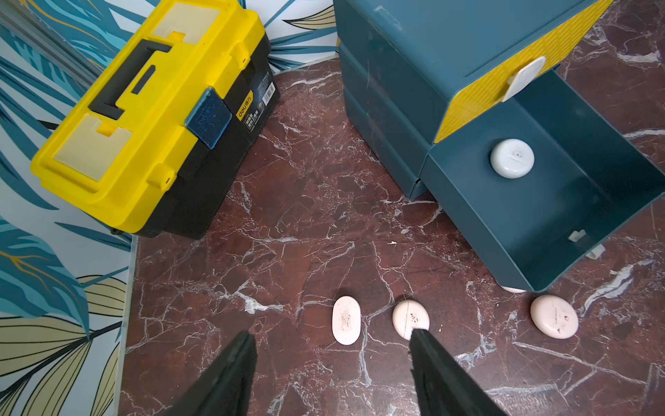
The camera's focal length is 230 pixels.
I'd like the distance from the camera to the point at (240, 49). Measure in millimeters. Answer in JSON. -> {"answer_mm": 356}
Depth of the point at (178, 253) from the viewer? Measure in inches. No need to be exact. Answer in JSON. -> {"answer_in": 17}
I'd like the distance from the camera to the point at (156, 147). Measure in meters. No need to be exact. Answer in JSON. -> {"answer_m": 0.30}
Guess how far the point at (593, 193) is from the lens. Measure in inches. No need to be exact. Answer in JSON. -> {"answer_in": 12}
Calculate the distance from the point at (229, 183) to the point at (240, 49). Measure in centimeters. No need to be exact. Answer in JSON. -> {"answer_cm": 21}
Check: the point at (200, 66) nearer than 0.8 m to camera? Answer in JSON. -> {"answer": true}
